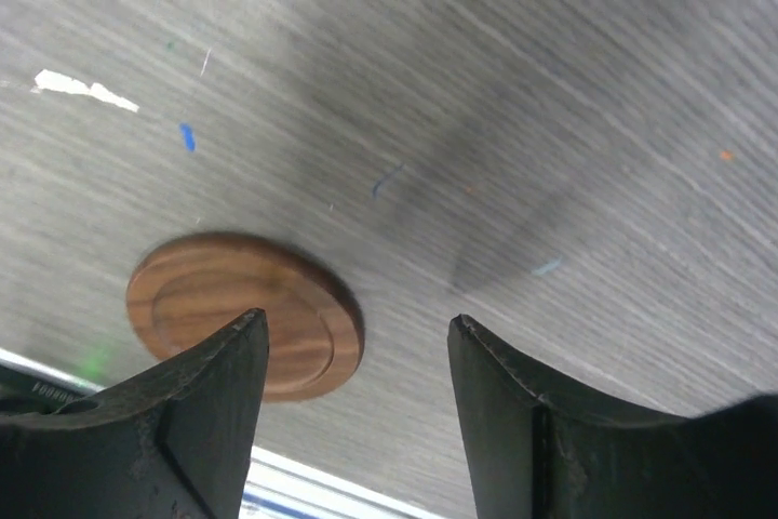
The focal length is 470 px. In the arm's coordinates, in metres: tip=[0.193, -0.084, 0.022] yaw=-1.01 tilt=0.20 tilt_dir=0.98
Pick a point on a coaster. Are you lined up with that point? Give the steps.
Coaster: at (214, 275)
Going straight down, the gripper lands at: (361, 286)
Error right in the picture ≈ -0.050 m
Error up in the picture ≈ 0.005 m
Picture right, in the arm's axes = (cos(yaw), sin(yaw)) = (cos(-1.01), sin(-1.01)) = (0.532, -0.847)
Picture up, in the arm's axes = (-sin(yaw), cos(yaw)) = (0.847, 0.532)
Move = error right × picture right + error up × picture up = -0.050 × (0.532, -0.847) + 0.005 × (0.847, 0.532) = (-0.022, 0.045) m
Target = tip + move = (0.193, -0.084) + (-0.022, 0.045) = (0.171, -0.039) m
Length of the move = √((-0.022)² + 0.045²) = 0.050 m
Lined up (within 0.02 m)? 0.050 ≥ 0.02, so no
